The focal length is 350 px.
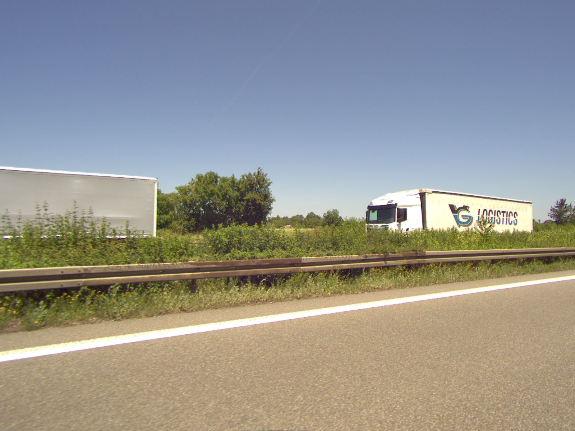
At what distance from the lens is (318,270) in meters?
7.56

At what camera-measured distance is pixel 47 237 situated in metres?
6.11

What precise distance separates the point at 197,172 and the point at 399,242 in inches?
1673

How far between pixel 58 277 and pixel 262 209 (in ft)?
144

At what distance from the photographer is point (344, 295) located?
6.99 metres

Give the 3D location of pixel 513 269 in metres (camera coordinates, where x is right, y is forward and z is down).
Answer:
(6.94, 11.14, 1.60)

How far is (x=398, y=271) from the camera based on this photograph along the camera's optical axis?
29.3 ft

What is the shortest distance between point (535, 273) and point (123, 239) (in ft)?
37.2

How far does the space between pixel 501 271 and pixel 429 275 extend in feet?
10.3

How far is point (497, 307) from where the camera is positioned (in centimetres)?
634

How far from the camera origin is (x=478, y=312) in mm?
5913

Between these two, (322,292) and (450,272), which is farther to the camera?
(450,272)

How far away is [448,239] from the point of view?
12281 mm

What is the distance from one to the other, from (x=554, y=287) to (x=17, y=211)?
11.4 meters

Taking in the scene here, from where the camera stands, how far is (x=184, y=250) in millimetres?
7260

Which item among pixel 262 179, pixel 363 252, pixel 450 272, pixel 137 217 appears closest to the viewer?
pixel 363 252

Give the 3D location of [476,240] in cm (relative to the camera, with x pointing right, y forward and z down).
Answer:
(610, 1164, 77)

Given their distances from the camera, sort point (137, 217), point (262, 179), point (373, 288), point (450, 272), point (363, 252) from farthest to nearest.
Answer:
1. point (262, 179)
2. point (137, 217)
3. point (450, 272)
4. point (363, 252)
5. point (373, 288)

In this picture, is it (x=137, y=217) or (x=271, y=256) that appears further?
(x=137, y=217)

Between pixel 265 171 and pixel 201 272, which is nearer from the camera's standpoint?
pixel 201 272

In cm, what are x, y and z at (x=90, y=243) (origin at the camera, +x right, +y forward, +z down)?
(-362, 637, 49)

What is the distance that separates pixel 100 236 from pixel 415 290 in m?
6.42

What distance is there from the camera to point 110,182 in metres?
16.7
